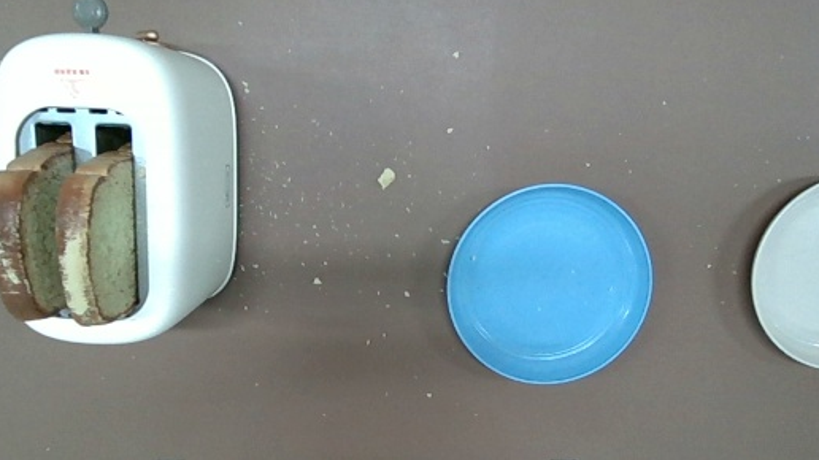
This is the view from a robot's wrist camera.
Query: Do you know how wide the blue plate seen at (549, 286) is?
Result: Approximately 19.8 centimeters
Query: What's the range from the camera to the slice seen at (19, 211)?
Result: Approximately 36.6 centimeters
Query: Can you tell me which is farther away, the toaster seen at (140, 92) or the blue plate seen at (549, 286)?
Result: The blue plate
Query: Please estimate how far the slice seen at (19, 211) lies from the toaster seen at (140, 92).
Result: Approximately 11.1 centimeters
